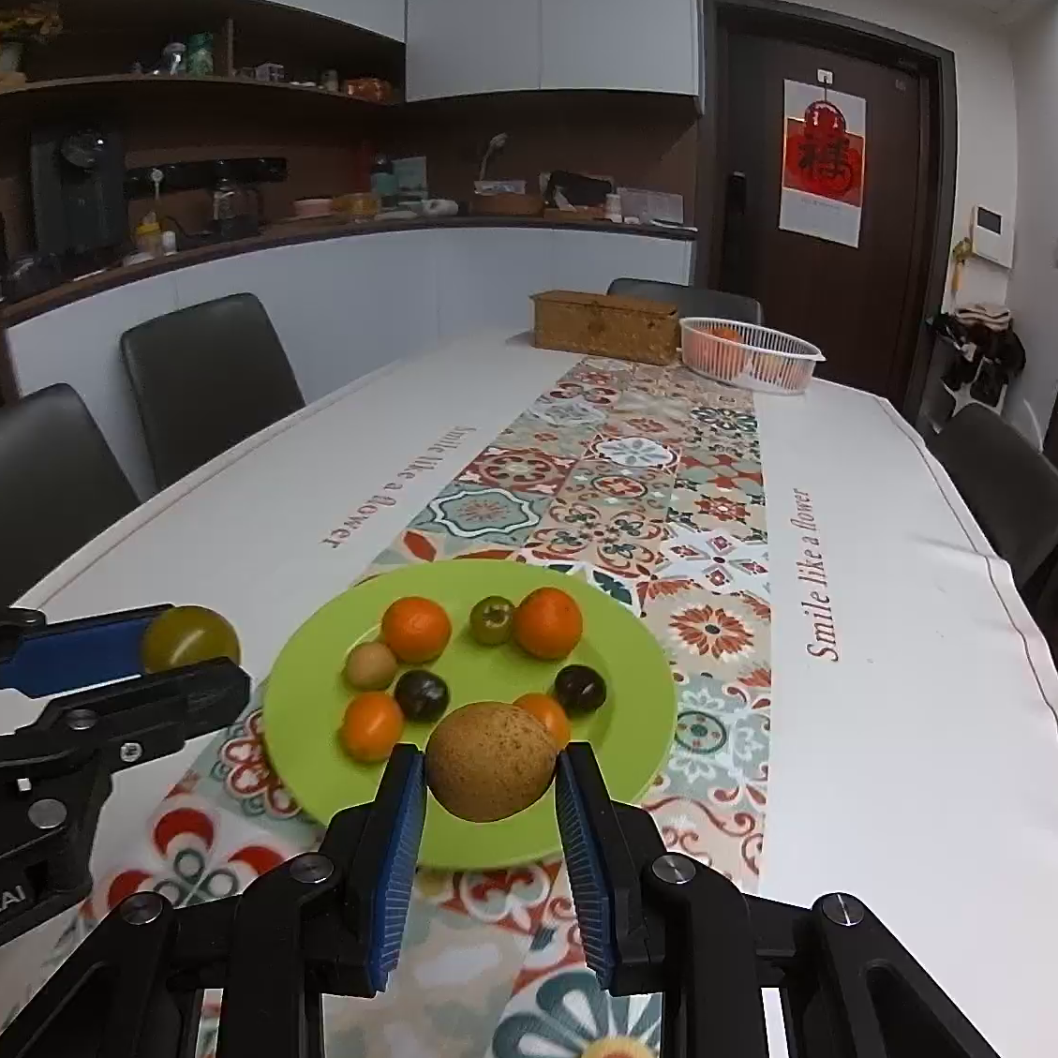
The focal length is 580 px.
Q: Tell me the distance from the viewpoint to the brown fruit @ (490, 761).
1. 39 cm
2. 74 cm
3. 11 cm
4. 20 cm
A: 3. 11 cm
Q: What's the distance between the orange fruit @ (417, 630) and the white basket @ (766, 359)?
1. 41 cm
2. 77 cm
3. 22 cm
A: 2. 77 cm
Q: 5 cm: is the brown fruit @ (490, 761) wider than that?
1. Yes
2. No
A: 2. No
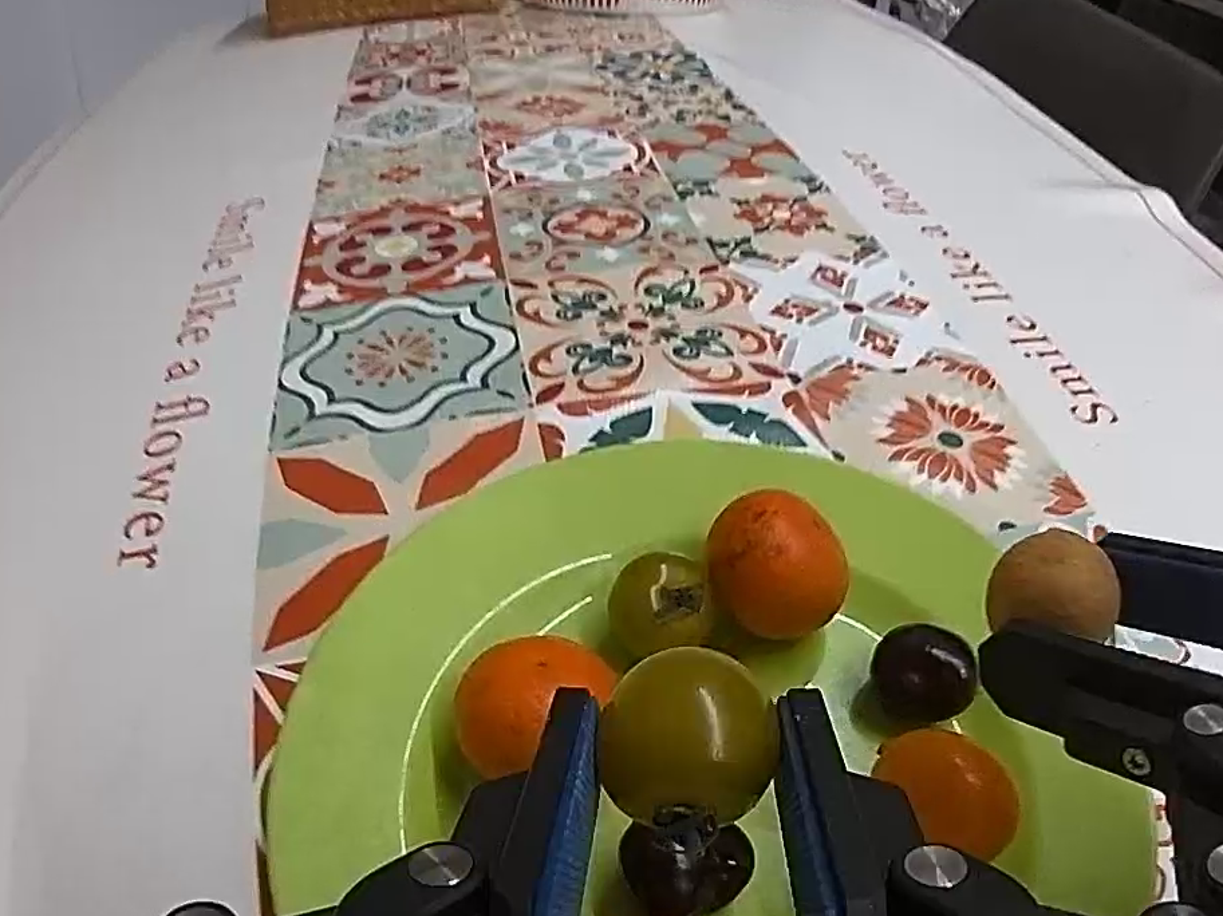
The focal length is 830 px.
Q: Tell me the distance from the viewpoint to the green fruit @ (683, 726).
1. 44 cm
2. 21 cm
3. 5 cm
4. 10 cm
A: 4. 10 cm
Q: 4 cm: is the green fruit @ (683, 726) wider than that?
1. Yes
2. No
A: 2. No
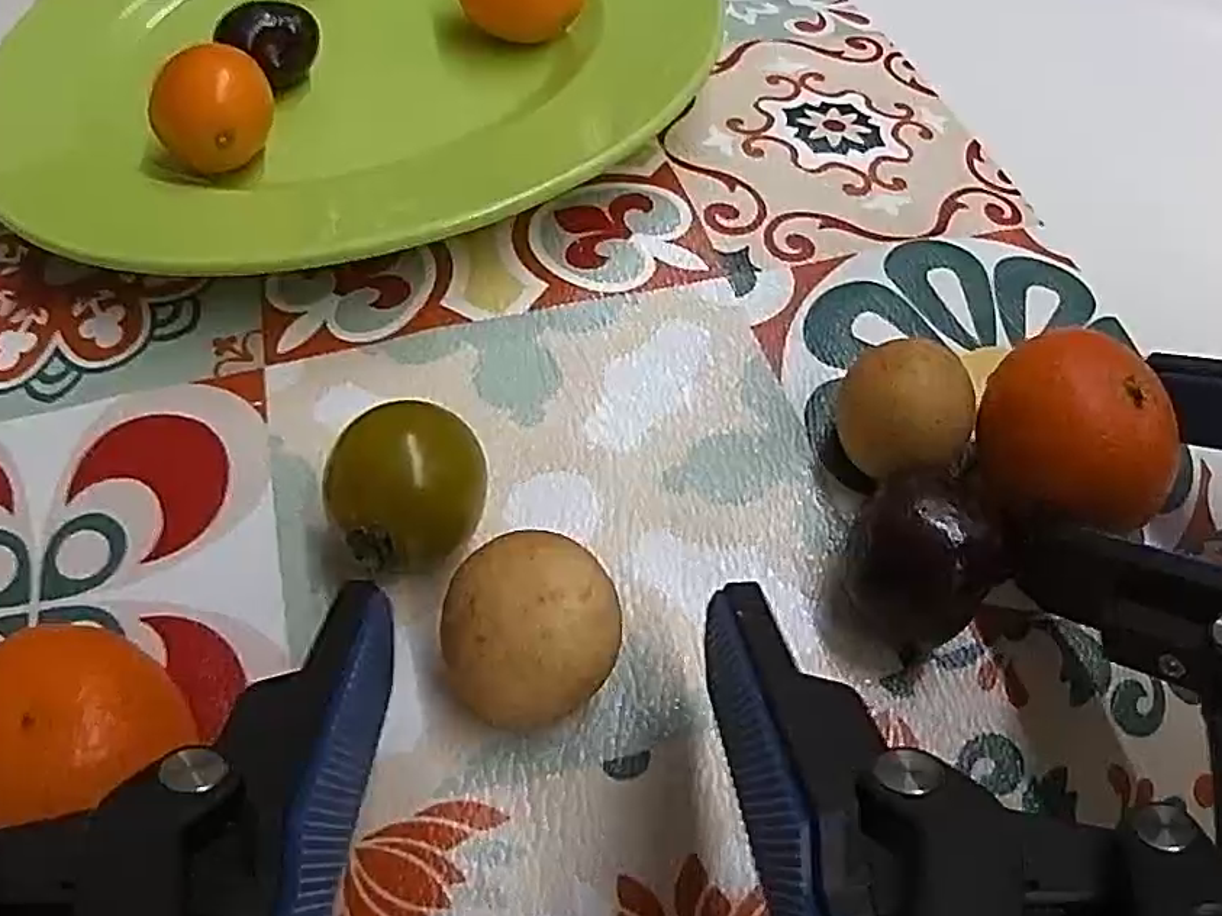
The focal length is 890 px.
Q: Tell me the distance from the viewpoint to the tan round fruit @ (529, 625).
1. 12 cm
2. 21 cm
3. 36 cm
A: 1. 12 cm
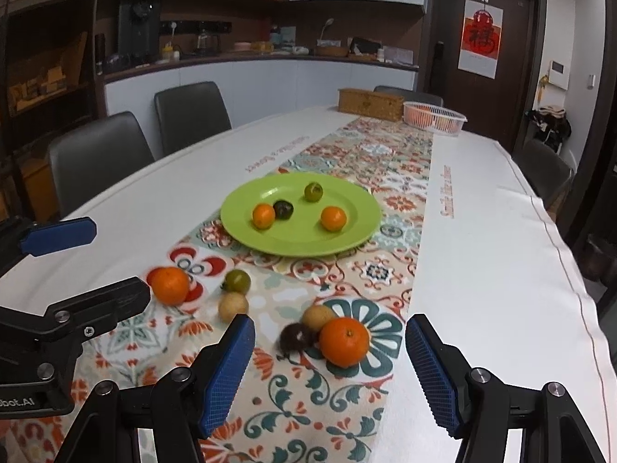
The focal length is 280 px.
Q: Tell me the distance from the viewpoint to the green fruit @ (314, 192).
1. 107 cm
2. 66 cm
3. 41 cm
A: 3. 41 cm
